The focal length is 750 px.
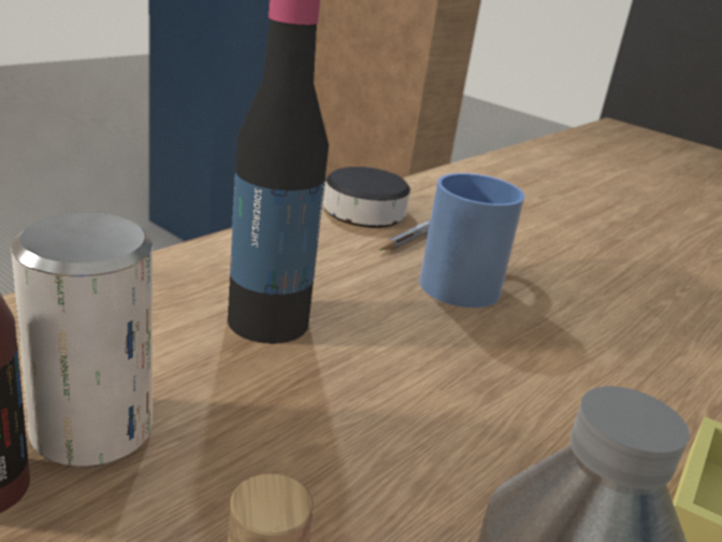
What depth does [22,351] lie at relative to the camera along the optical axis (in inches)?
14.56

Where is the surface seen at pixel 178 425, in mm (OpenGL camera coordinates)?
(-106, -90, -431)

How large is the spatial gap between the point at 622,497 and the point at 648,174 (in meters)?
0.865

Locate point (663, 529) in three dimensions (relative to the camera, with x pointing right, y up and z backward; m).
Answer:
(0.086, -0.074, -0.216)

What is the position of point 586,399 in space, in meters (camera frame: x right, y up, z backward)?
(0.066, -0.038, -0.222)

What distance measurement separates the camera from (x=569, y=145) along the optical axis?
42.53 inches

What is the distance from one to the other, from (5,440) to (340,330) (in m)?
0.257

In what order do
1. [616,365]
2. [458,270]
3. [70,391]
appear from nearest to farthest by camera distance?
1. [70,391]
2. [616,365]
3. [458,270]

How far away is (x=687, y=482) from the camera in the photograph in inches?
15.96

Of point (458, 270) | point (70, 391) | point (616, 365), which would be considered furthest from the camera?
point (458, 270)

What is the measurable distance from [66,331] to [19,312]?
0.096ft

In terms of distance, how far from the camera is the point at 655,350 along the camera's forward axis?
0.584 meters

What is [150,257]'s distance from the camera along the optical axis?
368 millimetres

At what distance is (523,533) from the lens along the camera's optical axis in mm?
225

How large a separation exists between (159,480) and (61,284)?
121 millimetres

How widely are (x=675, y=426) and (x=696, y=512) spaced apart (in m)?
0.203

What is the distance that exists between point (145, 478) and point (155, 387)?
0.079 metres

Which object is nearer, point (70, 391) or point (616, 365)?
point (70, 391)

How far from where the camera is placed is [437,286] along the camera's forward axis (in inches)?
23.91

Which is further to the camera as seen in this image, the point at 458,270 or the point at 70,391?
the point at 458,270

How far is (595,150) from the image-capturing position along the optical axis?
1.077m

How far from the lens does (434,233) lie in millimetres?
599
